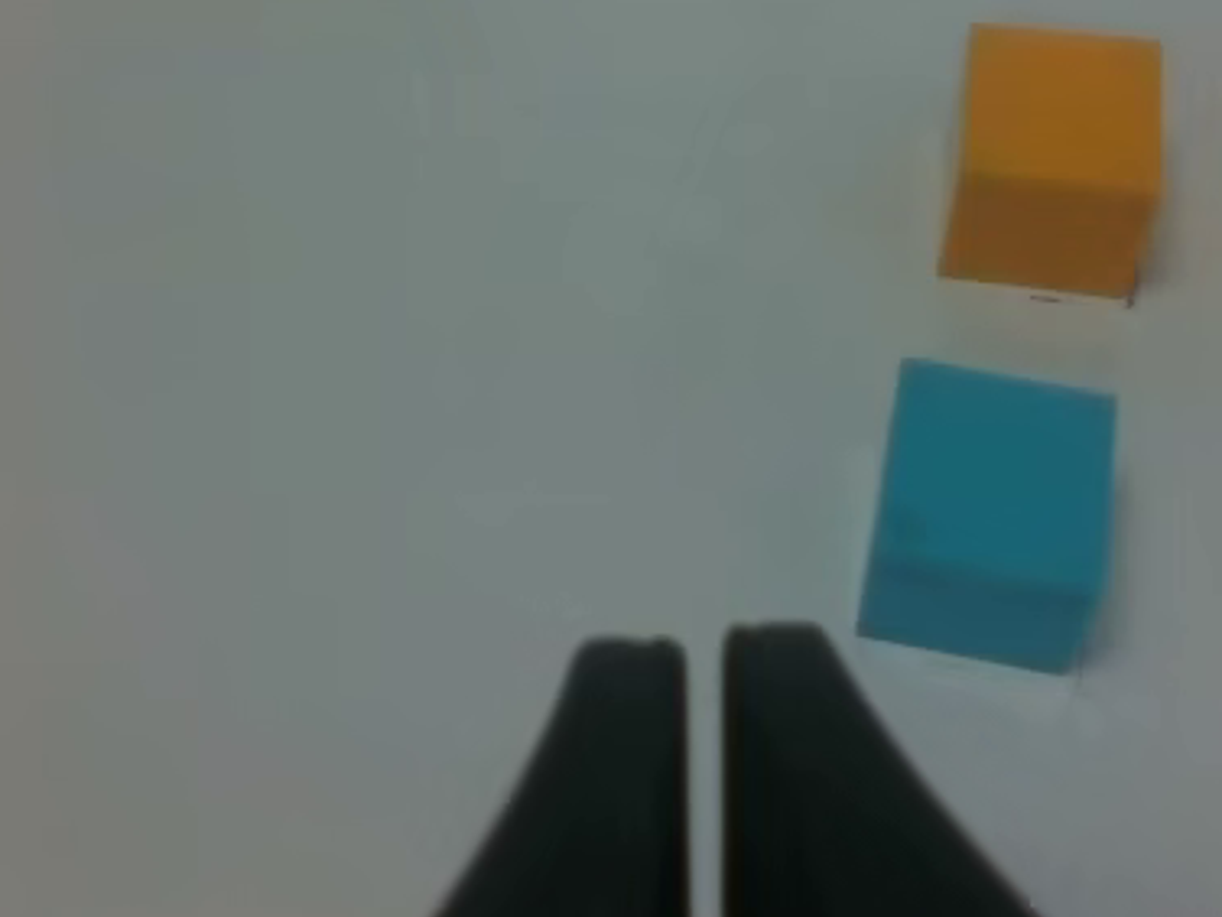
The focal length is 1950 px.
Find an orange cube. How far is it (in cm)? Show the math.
Pixel: (1057, 180)
Opposite edges: (1043, 289), (1073, 33)
Apparent size = √((1073 − 1043)² + (289 − 33)²) = 258 px
Actual size ≈ 5.4 cm
Distance = focal length × actual size / apparent size = 1950 × 5.4 / 258 = 40.8 cm
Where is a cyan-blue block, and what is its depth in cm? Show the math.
Pixel: (992, 531)
Opposite edges: (970, 654), (1020, 382)
Apparent size = √((1020 − 970)² + (654 − 382)²) = 277 px
Actual size ≈ 5.2 cm
Distance = focal length × actual size / apparent size = 1950 × 5.2 / 277 = 36.6 cm
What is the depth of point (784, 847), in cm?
9.1
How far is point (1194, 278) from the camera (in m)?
0.424
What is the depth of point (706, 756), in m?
0.106
